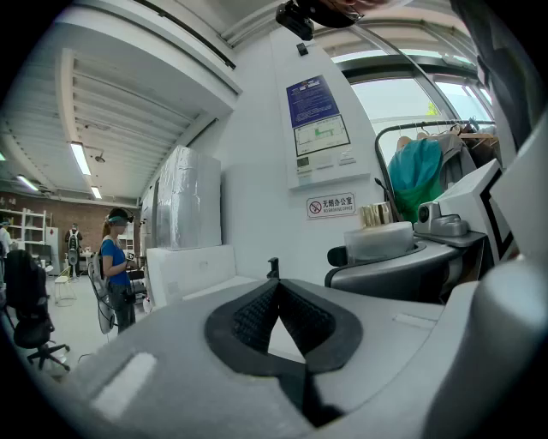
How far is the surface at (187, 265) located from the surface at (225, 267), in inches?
About 10.4 in.
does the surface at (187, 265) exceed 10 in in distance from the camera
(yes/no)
Yes.
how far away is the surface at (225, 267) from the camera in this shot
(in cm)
About 80.9 cm.
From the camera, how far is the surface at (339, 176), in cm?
About 56.9 cm.
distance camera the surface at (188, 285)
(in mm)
About 574 mm.
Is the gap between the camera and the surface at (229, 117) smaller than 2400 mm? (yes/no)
Yes.
